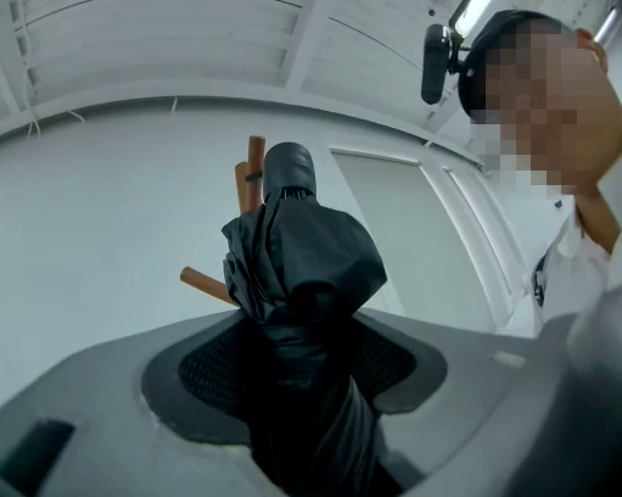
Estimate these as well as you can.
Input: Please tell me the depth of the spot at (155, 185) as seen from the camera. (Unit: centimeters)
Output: 59.5
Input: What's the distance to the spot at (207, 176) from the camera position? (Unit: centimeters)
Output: 71.3
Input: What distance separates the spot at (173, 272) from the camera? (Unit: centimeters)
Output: 53.6
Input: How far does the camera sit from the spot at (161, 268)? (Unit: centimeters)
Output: 52.1
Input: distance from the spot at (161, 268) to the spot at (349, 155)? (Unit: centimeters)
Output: 155.4
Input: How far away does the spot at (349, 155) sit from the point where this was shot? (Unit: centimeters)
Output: 146.2
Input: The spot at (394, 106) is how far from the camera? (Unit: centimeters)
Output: 147.8
